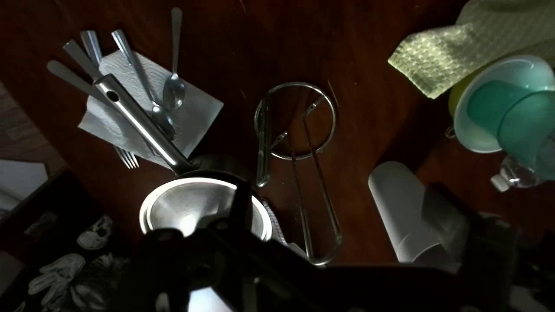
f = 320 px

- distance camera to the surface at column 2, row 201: 142.8 centimeters
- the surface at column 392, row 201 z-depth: 45.8 centimeters
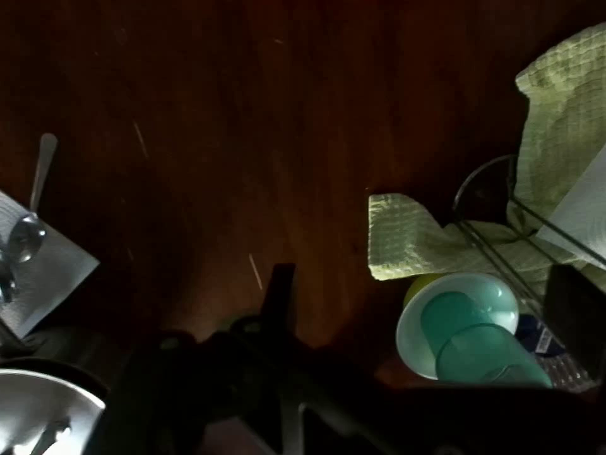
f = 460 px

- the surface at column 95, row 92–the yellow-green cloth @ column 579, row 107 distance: 46.2 centimeters
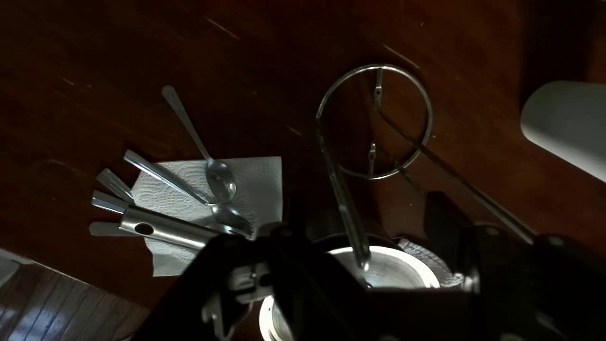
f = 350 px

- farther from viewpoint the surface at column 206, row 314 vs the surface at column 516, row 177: the surface at column 516, row 177
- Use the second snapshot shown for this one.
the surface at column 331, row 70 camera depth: 45.2 centimeters
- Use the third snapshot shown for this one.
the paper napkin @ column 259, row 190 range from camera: 39.7 centimeters
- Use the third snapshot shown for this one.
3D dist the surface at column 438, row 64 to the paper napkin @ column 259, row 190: 23.5 centimeters
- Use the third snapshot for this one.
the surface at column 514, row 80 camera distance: 37.9 centimeters
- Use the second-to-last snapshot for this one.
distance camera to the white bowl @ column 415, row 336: 50.7 centimeters
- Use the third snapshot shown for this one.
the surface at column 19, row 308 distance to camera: 152.8 centimeters
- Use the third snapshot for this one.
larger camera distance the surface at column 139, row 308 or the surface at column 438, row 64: the surface at column 139, row 308
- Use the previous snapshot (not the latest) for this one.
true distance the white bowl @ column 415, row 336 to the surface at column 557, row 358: 18.6 centimeters
